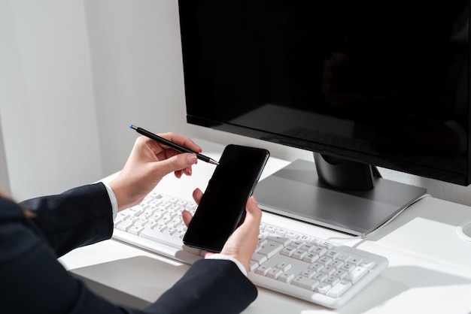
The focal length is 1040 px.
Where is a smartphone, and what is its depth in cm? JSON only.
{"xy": [226, 197], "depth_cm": 140.5}
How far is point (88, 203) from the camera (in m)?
1.407
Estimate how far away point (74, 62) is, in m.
1.976
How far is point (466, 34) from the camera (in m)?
1.279
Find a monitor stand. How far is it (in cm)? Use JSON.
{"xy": [332, 203], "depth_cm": 151.0}
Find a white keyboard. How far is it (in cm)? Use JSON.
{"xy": [268, 259], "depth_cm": 133.3}
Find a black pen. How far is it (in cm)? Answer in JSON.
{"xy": [172, 144], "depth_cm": 147.2}
